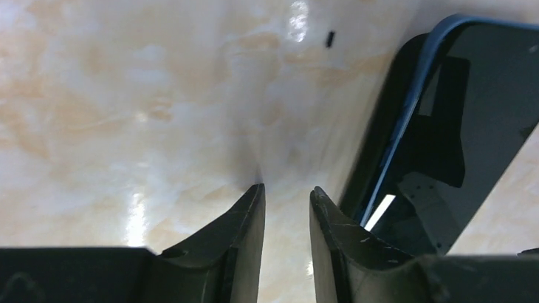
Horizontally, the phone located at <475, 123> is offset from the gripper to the right.
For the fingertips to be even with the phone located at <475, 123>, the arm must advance 21mm.
